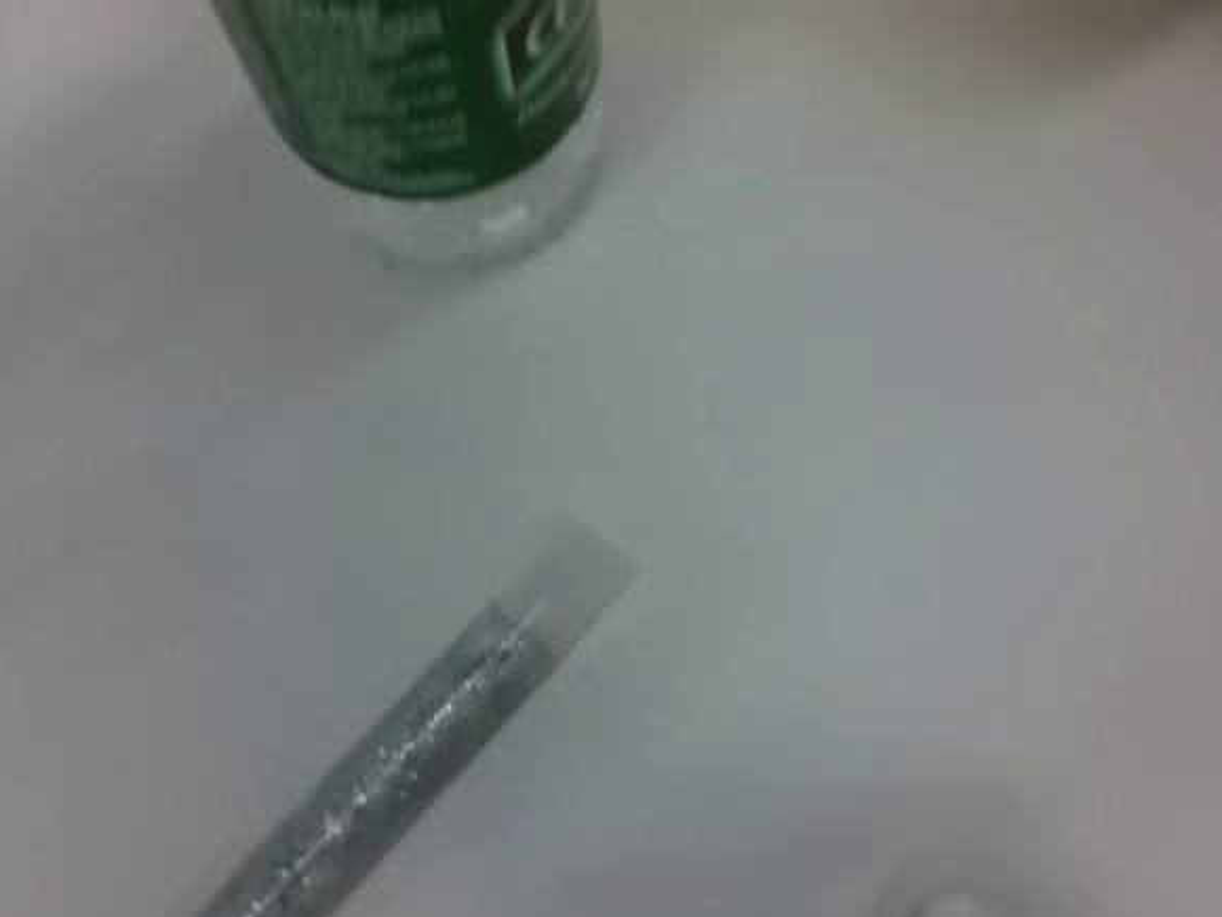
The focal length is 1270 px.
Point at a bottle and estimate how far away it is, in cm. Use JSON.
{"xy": [449, 110], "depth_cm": 18.9}
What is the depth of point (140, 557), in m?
0.223
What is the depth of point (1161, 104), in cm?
24.3
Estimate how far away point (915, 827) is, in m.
0.203
